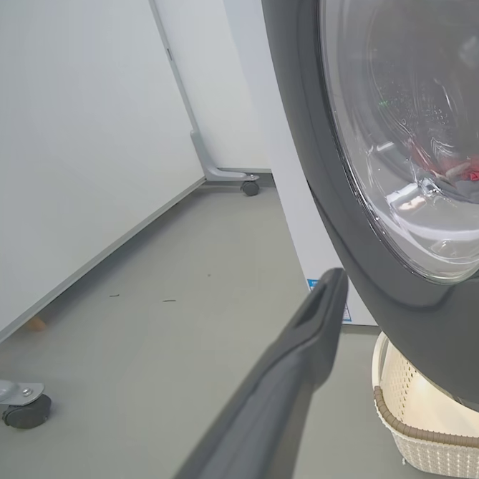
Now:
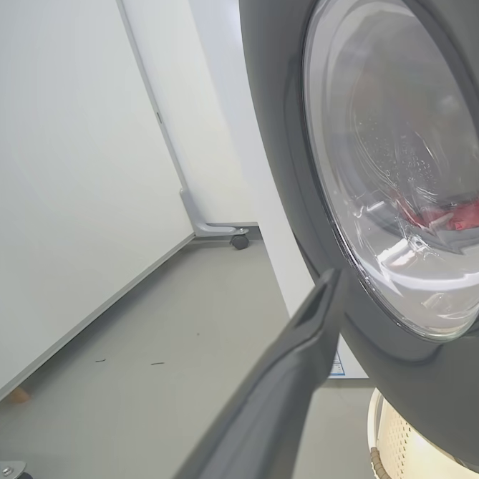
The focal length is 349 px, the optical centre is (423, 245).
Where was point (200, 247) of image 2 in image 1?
[211, 191]
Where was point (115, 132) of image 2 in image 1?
[124, 67]
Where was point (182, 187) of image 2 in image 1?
[193, 129]
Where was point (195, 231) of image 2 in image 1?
[206, 175]
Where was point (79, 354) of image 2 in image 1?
[94, 289]
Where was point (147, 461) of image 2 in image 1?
[160, 390]
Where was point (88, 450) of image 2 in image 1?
[103, 377]
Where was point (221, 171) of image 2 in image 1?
[232, 114]
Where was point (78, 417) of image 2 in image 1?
[93, 347]
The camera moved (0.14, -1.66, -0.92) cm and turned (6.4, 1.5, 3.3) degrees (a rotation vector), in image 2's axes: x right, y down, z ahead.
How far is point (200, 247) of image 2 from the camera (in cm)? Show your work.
Match in image 1: (211, 191)
Lens distortion: small
Without the rotation = (211, 191) rotated by (-6.4, -1.5, -3.3) degrees = (199, 242)
Parallax in y = 242 - 247 = -5 px, too small to triangulate
Depth by eye: about 130.9 cm
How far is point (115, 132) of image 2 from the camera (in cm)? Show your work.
Match in image 1: (124, 67)
Lens distortion: too large to triangulate
Depth by eye: about 94.3 cm
